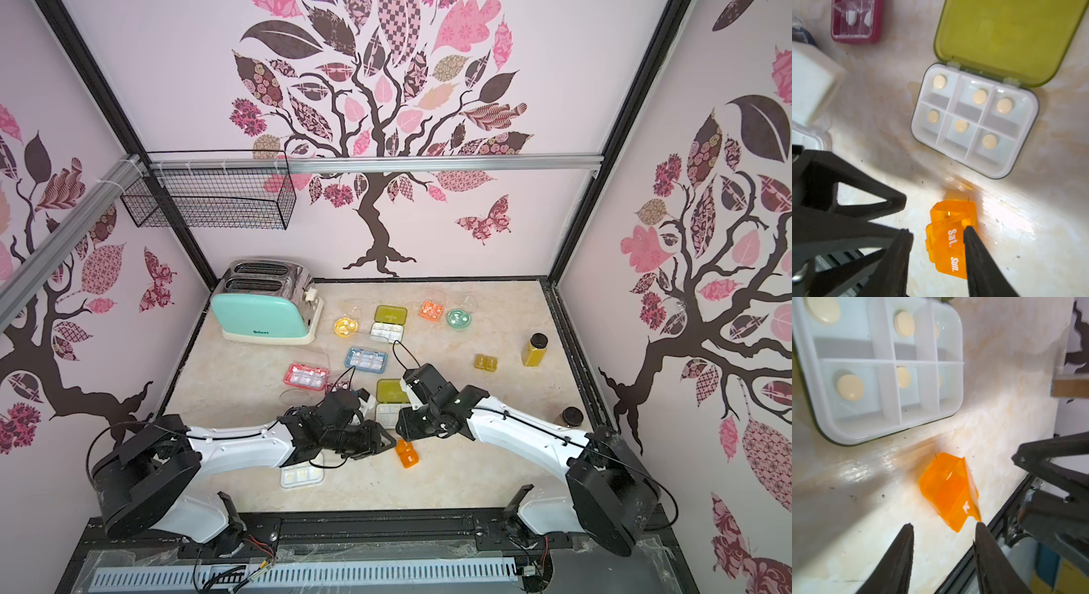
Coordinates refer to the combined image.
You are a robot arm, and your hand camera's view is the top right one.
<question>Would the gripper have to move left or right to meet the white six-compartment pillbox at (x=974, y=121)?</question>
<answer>For the white six-compartment pillbox at (x=974, y=121), it's right.</answer>
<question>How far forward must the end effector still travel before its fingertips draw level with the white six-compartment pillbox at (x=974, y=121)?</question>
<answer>Approximately 0.077m.</answer>
